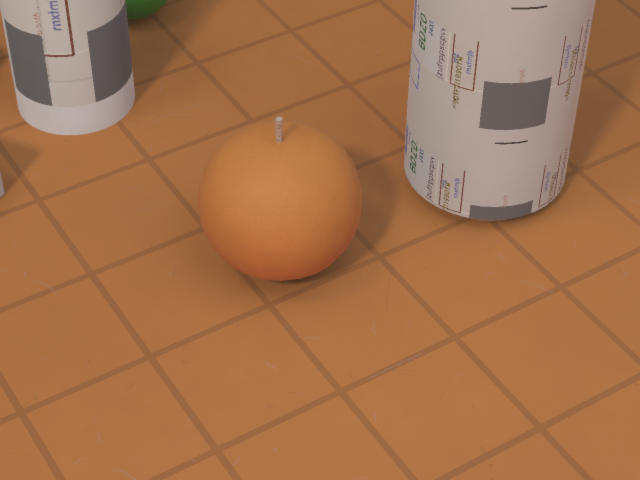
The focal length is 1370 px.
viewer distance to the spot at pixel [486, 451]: 458 mm
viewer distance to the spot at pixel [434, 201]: 538 mm
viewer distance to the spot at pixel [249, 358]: 487 mm
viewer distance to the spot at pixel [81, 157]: 568 mm
